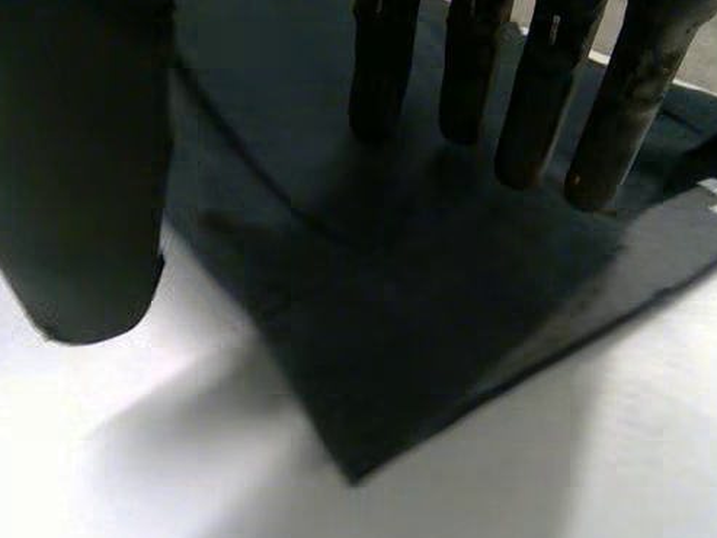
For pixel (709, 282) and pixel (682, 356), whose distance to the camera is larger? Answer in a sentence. Pixel (709, 282) sits farther back.
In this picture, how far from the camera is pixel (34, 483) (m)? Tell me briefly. Roughly 0.133 meters.
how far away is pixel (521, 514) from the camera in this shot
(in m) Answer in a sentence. I'd say 0.132 meters.
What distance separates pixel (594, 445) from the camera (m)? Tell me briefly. Estimated at 0.152 meters.
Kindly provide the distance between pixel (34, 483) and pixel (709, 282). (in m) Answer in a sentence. I'd say 0.235 meters.
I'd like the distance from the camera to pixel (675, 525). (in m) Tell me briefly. Looks like 0.136 meters.
